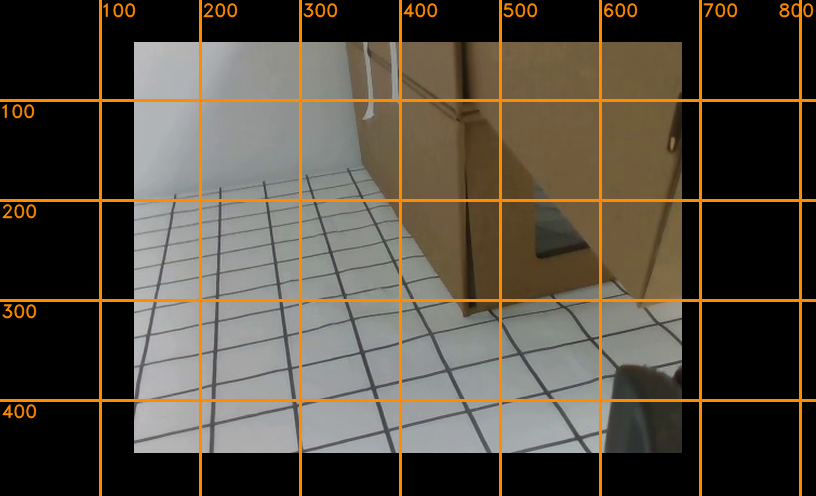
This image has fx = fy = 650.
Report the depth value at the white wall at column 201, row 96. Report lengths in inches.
25.6
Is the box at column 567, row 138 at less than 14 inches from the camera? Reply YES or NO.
YES
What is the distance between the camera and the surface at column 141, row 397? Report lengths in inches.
15.7
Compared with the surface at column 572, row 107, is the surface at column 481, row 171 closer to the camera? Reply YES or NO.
NO
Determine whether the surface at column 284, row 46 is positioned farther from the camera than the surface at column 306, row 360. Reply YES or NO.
YES
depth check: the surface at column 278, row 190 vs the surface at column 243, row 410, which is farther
surface at column 278, row 190
